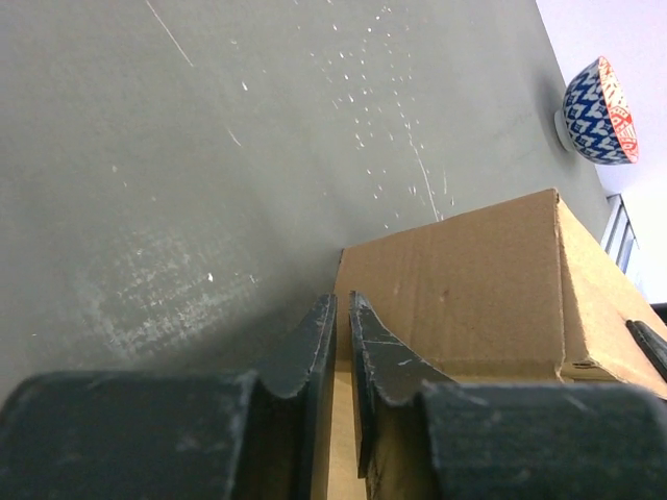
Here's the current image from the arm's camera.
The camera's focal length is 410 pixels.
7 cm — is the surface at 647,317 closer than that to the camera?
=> no
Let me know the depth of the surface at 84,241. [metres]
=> Approximately 0.111 m.
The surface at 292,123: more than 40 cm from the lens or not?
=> no
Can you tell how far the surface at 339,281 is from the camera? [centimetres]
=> Looks like 16.9 cm.
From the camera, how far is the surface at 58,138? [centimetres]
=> About 11.2 cm from the camera.
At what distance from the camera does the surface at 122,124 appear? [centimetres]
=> Close to 12.5 cm.
